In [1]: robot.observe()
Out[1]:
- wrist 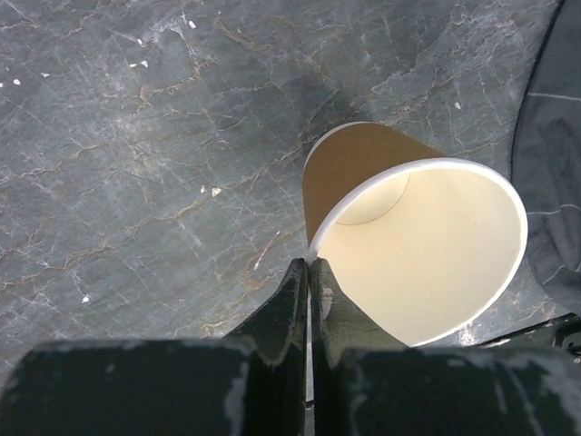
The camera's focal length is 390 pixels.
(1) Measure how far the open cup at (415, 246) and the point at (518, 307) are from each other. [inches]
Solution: 8.3
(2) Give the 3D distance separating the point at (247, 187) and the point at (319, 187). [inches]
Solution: 3.7
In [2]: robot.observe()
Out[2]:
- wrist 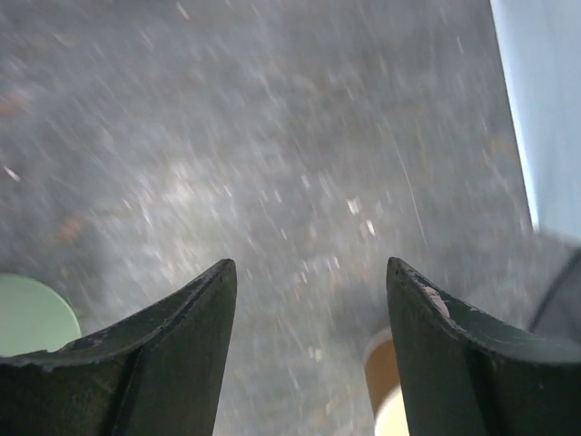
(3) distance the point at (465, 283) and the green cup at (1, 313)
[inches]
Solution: 14.7
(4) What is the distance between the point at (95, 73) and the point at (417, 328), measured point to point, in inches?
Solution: 11.7
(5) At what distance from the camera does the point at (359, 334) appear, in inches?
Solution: 14.2
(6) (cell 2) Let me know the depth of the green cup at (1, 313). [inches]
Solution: 11.2
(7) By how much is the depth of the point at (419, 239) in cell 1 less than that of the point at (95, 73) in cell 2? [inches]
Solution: 3.9
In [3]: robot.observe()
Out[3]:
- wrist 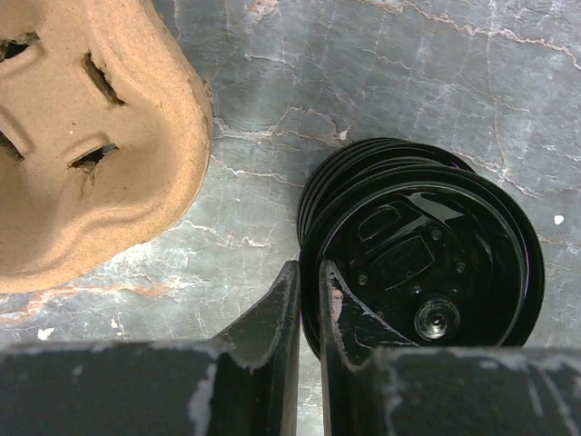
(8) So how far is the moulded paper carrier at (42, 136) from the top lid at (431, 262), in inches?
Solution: 6.4
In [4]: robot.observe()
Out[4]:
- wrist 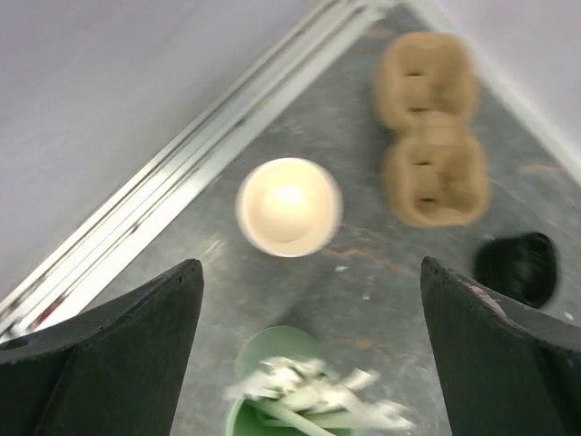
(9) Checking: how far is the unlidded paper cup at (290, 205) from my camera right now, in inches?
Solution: 14.2
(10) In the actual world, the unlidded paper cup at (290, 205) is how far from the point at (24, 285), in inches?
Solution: 13.6
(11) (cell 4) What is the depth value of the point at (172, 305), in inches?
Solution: 4.7
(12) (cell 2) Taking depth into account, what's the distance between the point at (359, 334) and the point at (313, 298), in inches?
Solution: 2.3
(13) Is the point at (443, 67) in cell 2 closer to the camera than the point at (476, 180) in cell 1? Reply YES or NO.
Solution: NO
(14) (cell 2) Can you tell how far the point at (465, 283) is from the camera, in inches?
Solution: 14.0
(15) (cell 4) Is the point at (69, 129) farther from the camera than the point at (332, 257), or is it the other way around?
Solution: point at (332, 257)
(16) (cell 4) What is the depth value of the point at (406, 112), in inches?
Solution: 16.5
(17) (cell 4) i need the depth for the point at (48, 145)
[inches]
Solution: 12.6
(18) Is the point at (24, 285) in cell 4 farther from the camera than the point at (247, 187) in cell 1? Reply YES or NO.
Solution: YES
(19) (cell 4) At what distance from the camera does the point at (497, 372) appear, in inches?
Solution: 3.3
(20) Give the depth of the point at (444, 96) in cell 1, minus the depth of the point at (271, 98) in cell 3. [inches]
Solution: 1.6
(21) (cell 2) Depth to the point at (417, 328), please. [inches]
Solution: 4.0
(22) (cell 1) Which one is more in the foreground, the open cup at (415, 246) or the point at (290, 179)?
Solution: open cup at (415, 246)
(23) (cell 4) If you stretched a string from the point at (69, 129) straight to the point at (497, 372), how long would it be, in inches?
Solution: 13.5
